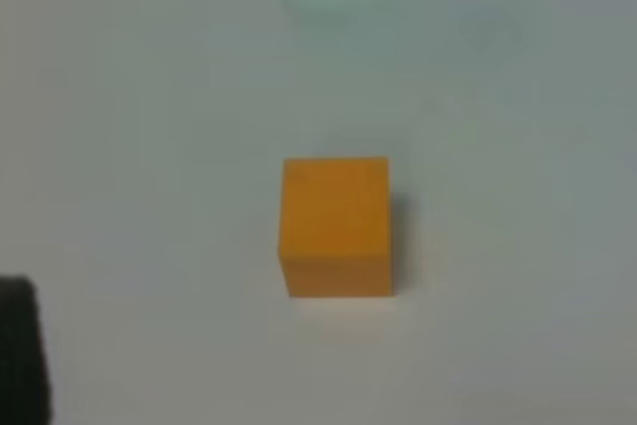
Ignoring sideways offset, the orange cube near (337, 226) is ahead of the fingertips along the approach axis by 20.2 cm.
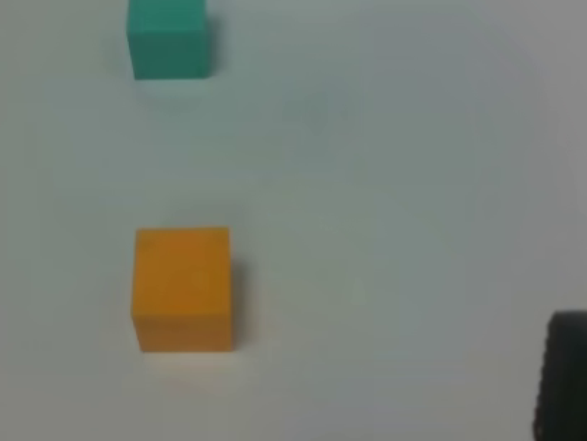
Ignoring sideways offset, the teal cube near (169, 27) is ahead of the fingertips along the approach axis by 33.2 cm.
